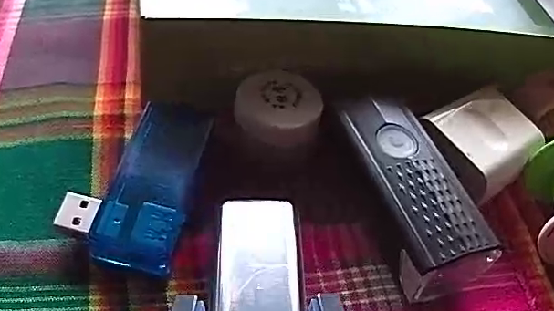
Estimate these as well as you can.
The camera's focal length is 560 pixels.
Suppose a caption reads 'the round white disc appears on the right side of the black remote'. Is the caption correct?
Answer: No
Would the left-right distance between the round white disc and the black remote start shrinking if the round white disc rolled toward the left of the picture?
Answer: No
